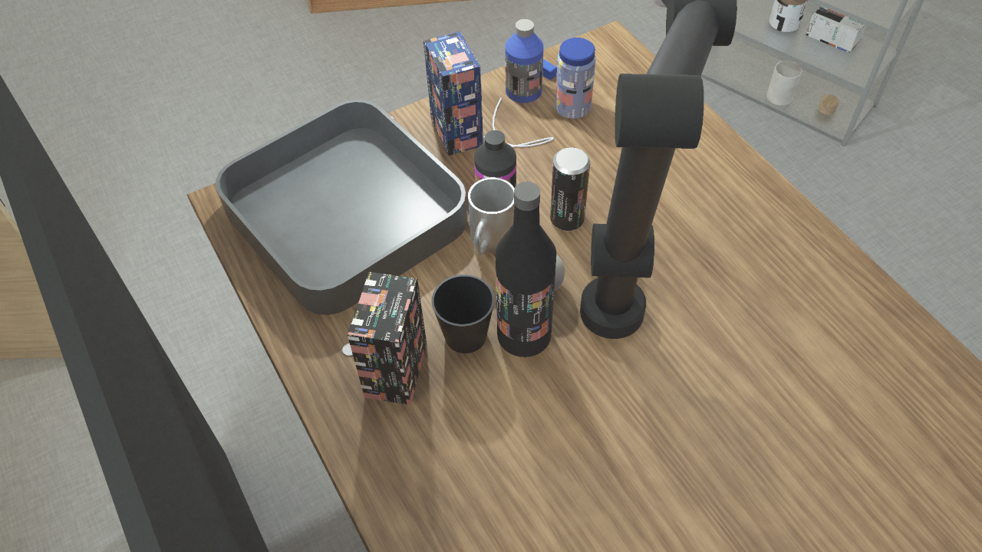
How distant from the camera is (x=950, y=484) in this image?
1119 millimetres

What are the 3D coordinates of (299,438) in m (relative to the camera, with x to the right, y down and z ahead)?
(-0.441, 0.376, 2.065)

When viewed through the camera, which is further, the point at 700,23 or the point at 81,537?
the point at 81,537

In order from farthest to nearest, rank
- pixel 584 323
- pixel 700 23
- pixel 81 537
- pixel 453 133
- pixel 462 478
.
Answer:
pixel 81 537 > pixel 453 133 > pixel 584 323 > pixel 462 478 > pixel 700 23

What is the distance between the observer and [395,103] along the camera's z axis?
2.722 m

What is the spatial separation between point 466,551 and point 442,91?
679 mm

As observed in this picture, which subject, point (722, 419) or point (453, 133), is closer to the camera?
point (722, 419)

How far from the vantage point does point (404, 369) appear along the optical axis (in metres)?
1.129

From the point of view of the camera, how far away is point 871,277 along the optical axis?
131.0 centimetres

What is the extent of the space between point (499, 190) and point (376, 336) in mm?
357

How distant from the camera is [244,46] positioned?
114.00 inches

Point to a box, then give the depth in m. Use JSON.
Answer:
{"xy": [454, 92], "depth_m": 1.368}

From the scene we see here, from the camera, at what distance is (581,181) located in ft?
4.208

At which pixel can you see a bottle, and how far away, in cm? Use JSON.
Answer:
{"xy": [524, 64], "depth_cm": 147.3}

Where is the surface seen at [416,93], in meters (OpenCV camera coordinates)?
(-0.229, -0.558, 2.747)

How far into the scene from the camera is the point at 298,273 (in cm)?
133.0

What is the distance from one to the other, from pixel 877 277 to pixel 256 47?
7.188ft

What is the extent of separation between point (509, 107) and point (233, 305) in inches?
42.74

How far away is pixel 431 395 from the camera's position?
1.207 metres
